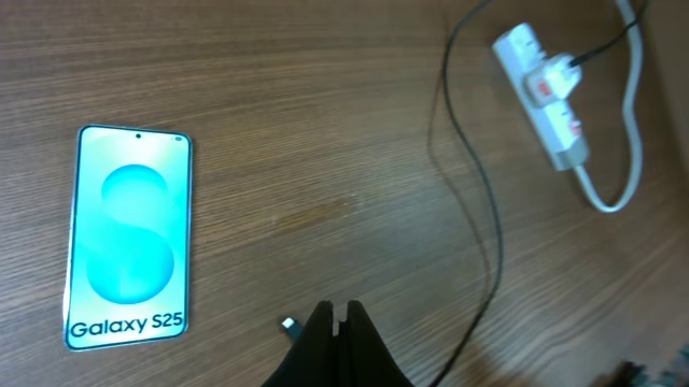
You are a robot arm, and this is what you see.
(1) side-to-side offset of the phone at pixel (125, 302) from fingertips
(in inches) Use a full sentence.
Solution: I need to move sideways to line up with the phone, and the move is 5.7 inches left.
